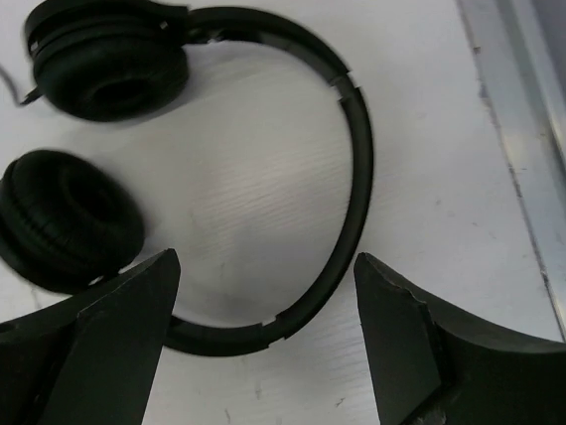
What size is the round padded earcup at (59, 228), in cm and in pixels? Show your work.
Real span: about 6.2 cm
Endpoints: (26, 277), (100, 171)
Span in the image = sqrt((100 - 26)^2 + (277 - 171)^2) = 129 px
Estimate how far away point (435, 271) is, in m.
0.21
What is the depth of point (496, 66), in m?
0.21
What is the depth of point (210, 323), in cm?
22.0
